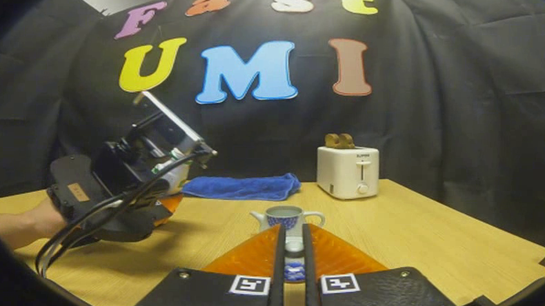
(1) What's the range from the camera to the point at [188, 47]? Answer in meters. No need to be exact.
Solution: It's 0.74 m away.
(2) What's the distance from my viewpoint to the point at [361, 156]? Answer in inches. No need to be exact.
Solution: It's 20 in away.
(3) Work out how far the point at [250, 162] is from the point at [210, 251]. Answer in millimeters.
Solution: That's roughly 481 mm.
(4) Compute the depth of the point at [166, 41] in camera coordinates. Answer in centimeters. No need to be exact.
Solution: Close to 75 cm.
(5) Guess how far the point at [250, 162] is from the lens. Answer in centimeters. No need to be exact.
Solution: 75 cm.
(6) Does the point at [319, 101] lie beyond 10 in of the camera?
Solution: yes
